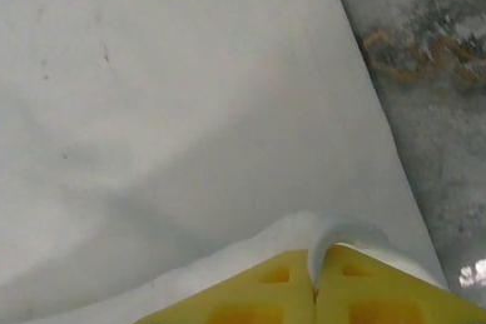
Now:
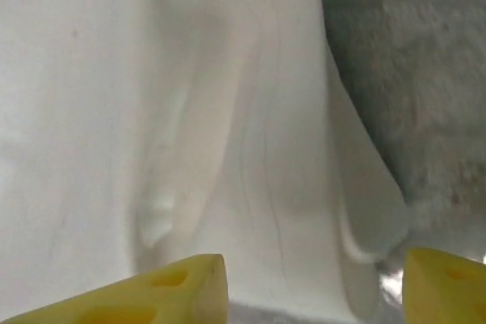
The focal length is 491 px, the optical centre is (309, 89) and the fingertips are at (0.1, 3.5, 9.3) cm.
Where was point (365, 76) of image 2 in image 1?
[410, 148]
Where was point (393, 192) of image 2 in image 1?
[421, 224]
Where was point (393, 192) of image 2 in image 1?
[421, 223]
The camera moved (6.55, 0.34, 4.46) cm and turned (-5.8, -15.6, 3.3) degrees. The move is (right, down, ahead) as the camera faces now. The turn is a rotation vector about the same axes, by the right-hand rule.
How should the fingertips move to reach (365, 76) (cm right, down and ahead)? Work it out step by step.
In image 1: (410, 148)
Lens distortion: small
Without the rotation = (410, 148) rotated by (5.8, 15.6, -3.3) degrees = (563, 91)
Disparity in x = 563 - 365 = 198 px
Pixels from centre = 563 - 309 = 254 px
Depth = (focal length * move right - pixels from centre * move ahead) / disparity = (491 * 6.55 - 254 * 4.46) / 198 = (3216.05 - 1132.84) / 198 = 2083.21 / 198 = 10.5 cm
Right of the camera = (x - centre x) * depth / focal length = (365 - 309) * 10.5 / 491 = 1.2 cm
Down from the camera = (y - centre y) * depth / focal length = (76 - 89) * 10.5 / 491 = -0.3 cm
Offset = (right, down, depth) - fingertips = (1.2, -0.3, 10.5) - (0.1, 3.5, 9.3) = (1.1, -3.8, 1.2) cm
Would the fingertips close on that exact spot? no
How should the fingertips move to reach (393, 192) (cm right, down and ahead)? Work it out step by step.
In image 1: (421, 224)
Lens distortion: small
Without the rotation = (421, 224) rotated by (5.8, 15.6, -3.3) degrees = (578, 172)
Disparity in x = 578 - 393 = 185 px
Pixels from centre = 578 - 309 = 269 px
Depth = (focal length * move right - pixels from centre * move ahead) / disparity = (491 * 6.55 - 269 * 4.46) / 185 = (3216.05 - 1199.74) / 185 = 2016.31 / 185 = 10.9 cm
Right of the camera = (x - centre x) * depth / focal length = (393 - 309) * 10.9 / 491 = 1.9 cm
Down from the camera = (y - centre y) * depth / focal length = (192 - 89) * 10.9 / 491 = 2.3 cm
Offset = (right, down, depth) - fingertips = (1.9, 2.3, 10.9) - (0.1, 3.5, 9.3) = (1.8, -1.2, 1.6) cm
Would the fingertips close on that exact spot? no
